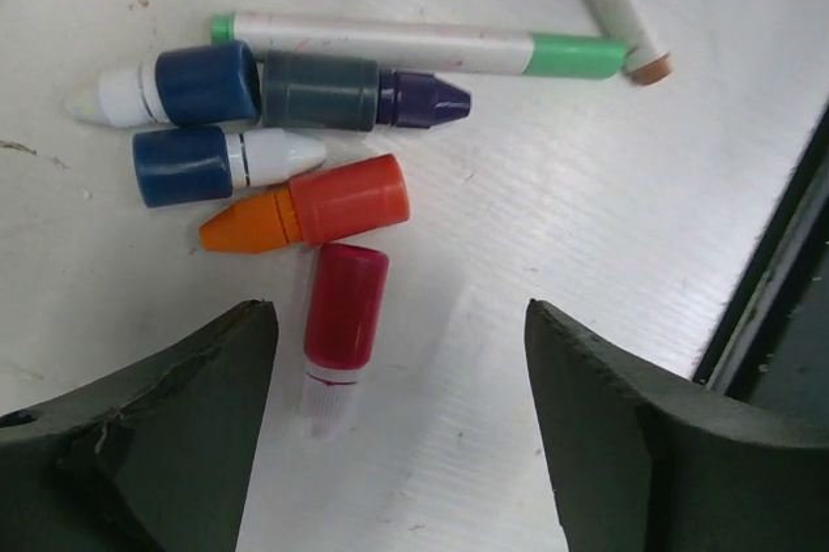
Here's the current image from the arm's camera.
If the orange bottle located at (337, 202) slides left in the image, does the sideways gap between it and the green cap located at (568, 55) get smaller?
no
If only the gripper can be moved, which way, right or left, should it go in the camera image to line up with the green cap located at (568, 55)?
right
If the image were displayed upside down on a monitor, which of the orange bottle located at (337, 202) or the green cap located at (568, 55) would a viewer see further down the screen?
the green cap
